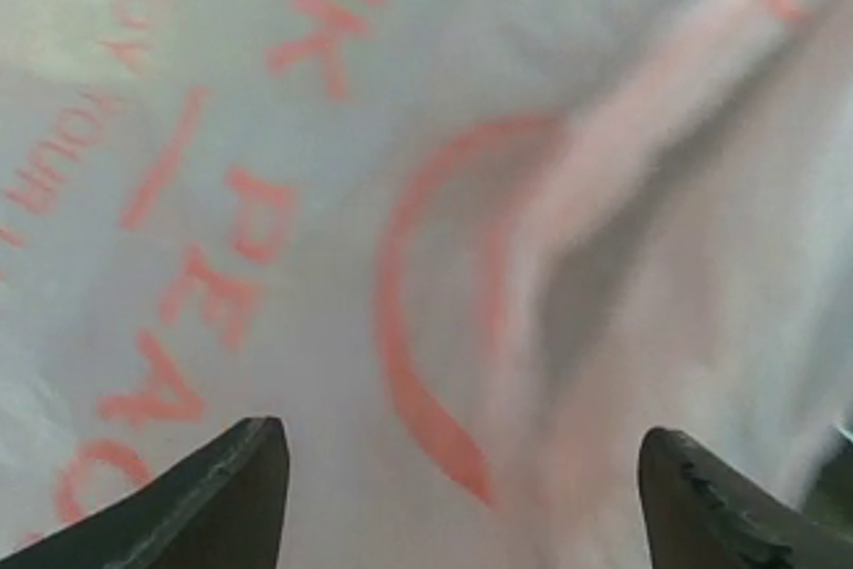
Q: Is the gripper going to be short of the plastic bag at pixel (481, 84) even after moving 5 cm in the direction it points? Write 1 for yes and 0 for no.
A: 1
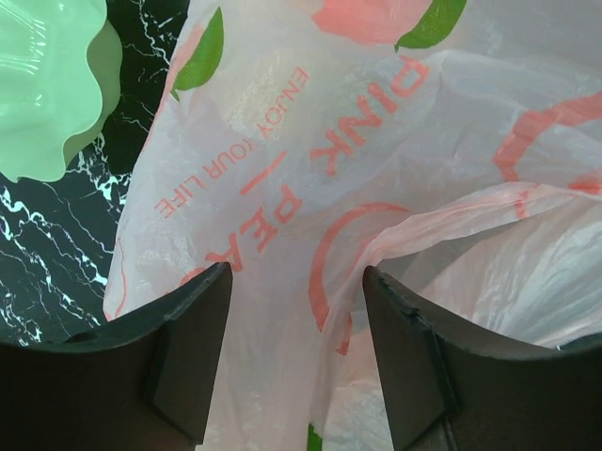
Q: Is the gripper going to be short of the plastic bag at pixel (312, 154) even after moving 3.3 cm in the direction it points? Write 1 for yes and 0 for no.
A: 1
